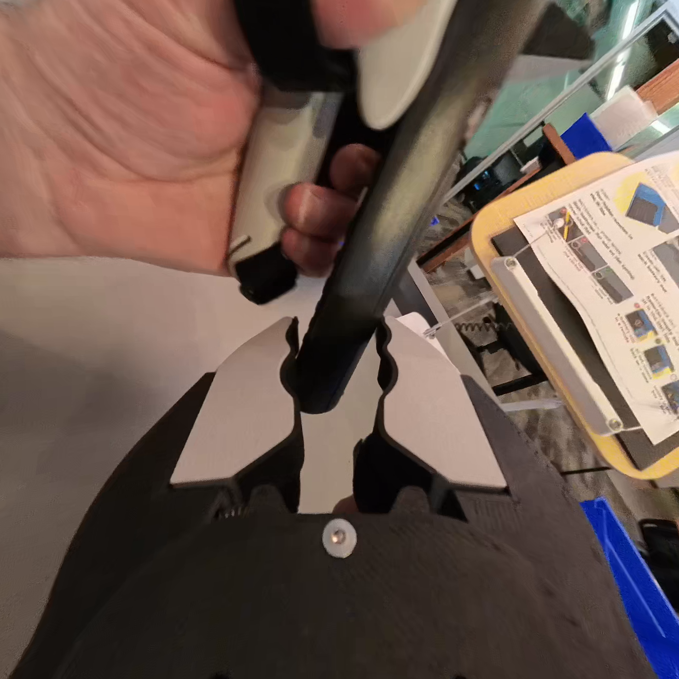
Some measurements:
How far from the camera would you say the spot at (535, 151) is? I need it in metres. 3.836 m
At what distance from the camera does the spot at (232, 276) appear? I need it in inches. 5.5 in
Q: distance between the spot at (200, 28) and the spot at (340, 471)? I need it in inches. 11.1 in
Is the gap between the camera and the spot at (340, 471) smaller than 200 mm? no
